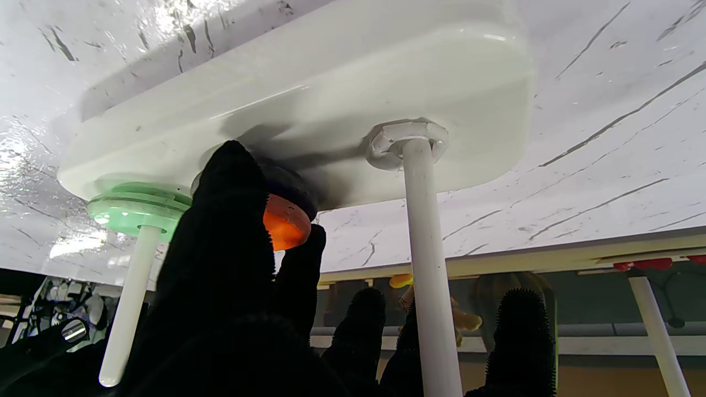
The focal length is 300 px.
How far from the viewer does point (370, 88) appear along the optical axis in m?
0.085

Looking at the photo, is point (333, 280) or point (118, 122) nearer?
point (118, 122)

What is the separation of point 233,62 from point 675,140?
0.215m

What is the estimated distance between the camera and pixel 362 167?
0.123 meters

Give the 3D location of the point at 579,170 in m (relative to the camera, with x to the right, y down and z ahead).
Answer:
(0.144, -0.023, 0.181)

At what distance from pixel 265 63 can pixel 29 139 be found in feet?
0.585

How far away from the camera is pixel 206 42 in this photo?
11.3 centimetres

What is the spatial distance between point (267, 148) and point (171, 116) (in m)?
0.037

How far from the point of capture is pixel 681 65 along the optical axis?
0.112 meters

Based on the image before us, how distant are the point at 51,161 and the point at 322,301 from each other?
635mm

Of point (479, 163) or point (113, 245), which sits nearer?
point (479, 163)

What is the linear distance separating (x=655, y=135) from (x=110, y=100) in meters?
0.269

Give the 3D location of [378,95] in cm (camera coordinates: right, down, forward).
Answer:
(1.1, -3.2, 8.7)

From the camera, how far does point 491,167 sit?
119 mm

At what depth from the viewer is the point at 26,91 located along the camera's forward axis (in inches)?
5.49

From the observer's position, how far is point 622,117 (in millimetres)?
139

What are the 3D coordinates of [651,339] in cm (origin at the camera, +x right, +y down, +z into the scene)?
(43.9, 18.7, 41.8)

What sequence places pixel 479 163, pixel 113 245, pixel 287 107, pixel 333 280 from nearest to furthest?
1. pixel 287 107
2. pixel 479 163
3. pixel 113 245
4. pixel 333 280

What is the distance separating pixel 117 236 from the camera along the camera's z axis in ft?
1.134

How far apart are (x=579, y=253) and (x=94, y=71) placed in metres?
0.638

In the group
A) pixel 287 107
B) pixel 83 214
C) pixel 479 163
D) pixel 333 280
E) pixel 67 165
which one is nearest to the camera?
pixel 287 107

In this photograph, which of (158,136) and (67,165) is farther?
(67,165)

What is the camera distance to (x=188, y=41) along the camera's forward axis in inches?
4.43
